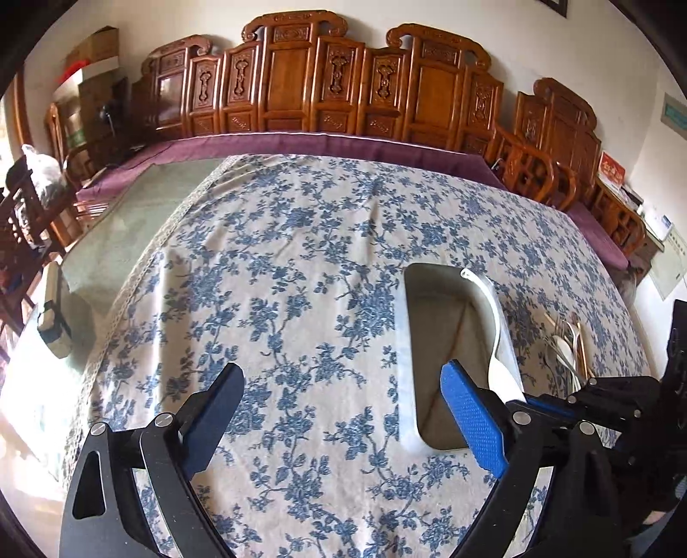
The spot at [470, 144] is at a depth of 1050 mm.
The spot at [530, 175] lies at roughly 744 mm from the camera.
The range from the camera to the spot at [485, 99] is 893 mm.
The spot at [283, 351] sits 276 mm from the camera.
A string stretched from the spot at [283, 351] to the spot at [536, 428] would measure 251 mm.
